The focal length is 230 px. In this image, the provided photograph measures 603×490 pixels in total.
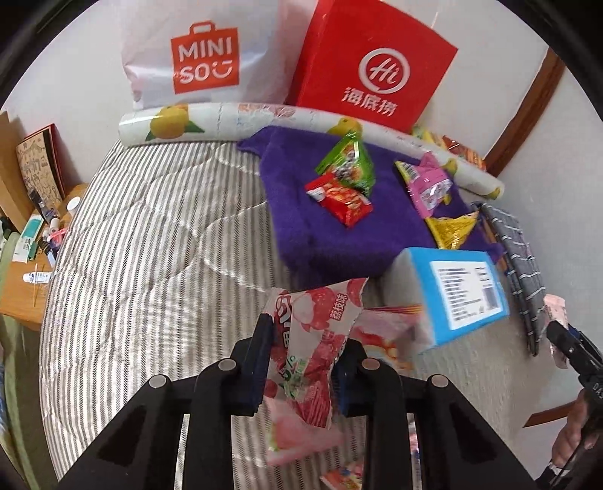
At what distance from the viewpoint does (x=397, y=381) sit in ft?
0.216

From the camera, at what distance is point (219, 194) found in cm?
23.7

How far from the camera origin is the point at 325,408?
8.3cm

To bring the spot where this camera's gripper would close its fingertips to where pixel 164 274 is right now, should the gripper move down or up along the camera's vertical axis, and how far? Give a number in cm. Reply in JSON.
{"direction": "up", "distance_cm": 2.3}

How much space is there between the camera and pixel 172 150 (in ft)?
0.843

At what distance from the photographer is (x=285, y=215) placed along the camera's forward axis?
0.187 m

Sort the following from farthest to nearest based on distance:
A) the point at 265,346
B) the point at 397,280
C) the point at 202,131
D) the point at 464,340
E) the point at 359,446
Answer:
1. the point at 202,131
2. the point at 464,340
3. the point at 397,280
4. the point at 359,446
5. the point at 265,346

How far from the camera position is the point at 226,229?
0.711 ft

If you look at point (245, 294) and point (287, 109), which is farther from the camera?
point (287, 109)

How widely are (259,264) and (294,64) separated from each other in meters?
0.376

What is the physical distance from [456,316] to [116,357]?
28.0 cm

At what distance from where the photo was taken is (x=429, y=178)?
0.290m

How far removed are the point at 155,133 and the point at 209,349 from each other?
27.6 cm

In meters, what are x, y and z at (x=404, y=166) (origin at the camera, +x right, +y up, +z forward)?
(0.167, 0.147, 0.312)

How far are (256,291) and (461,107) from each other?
0.666 metres

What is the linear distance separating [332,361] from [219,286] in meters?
0.131

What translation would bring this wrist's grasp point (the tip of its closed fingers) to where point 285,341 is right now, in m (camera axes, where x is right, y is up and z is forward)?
(-0.005, -0.001, -0.032)

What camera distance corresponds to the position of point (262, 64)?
0.705 feet

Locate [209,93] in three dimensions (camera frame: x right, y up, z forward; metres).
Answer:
(-0.116, 0.220, 0.229)

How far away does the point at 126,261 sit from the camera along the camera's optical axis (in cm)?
17.2

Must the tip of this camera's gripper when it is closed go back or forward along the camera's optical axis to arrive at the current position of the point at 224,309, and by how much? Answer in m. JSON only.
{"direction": "forward", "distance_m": 0.047}

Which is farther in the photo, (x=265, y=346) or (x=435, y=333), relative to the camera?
(x=435, y=333)

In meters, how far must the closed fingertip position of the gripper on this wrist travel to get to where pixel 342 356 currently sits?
0.050

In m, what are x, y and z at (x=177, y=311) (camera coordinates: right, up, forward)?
(-0.097, -0.040, 0.166)

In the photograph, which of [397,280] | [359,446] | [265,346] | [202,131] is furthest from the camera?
[202,131]

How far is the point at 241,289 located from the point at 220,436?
0.149 meters

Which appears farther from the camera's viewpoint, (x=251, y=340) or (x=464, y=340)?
(x=464, y=340)
